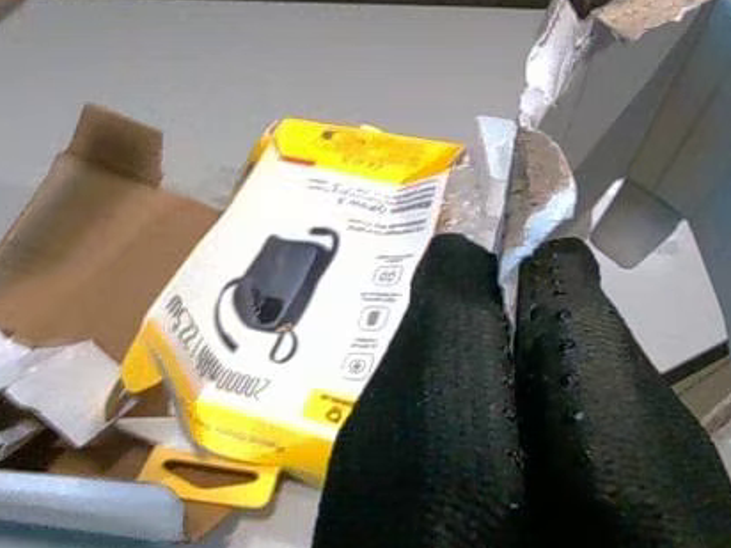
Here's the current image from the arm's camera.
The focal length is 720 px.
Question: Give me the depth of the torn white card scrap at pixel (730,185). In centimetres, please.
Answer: Roughly 14.7 cm

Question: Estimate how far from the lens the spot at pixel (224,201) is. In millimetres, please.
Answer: Roughly 431 mm

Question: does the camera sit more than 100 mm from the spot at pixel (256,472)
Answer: Yes

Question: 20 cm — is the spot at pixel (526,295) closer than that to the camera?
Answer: Yes

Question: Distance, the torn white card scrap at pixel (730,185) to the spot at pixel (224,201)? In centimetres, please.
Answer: Roughly 32.7 cm

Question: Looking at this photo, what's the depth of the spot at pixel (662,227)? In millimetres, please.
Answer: Roughly 170 mm

